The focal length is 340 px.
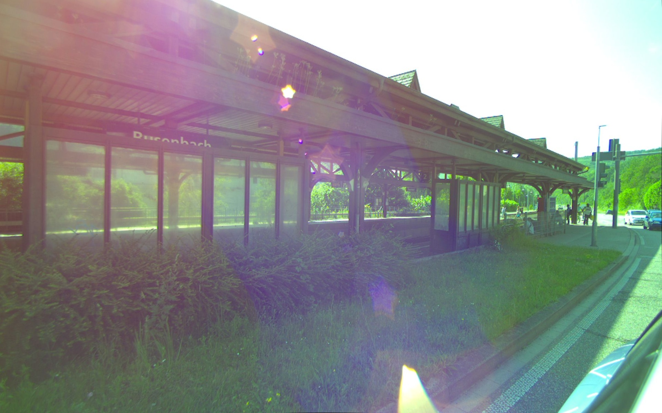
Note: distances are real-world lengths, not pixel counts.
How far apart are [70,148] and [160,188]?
103cm

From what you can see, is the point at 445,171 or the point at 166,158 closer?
the point at 166,158

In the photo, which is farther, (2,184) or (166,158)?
(2,184)

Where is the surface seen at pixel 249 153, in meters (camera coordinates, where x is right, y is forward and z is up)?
(-1.19, 5.33, 0.74)

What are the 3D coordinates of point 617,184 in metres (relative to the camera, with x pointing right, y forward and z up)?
(21.62, 25.42, 1.29)

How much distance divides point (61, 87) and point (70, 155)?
3.32 feet

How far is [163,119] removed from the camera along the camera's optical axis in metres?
5.76

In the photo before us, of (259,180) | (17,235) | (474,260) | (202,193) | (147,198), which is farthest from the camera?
(17,235)

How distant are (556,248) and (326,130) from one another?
9.01 metres

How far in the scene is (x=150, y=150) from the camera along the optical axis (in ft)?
14.4

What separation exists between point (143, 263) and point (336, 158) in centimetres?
658

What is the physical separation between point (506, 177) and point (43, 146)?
55.1 feet

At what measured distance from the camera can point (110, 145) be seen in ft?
13.2

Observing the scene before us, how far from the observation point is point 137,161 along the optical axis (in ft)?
14.0

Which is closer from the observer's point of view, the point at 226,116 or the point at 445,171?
the point at 226,116

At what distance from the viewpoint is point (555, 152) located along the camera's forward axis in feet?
71.7

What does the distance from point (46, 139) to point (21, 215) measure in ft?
56.2

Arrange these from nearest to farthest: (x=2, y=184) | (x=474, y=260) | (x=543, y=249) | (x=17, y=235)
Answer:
1. (x=474, y=260)
2. (x=543, y=249)
3. (x=17, y=235)
4. (x=2, y=184)

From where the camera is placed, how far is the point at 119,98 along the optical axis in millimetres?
4576

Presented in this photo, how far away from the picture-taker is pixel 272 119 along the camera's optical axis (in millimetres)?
5754

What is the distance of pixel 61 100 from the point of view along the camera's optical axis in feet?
16.5

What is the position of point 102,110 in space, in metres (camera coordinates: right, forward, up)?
(-3.51, 5.37, 1.40)

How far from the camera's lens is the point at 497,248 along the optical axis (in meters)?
10.3
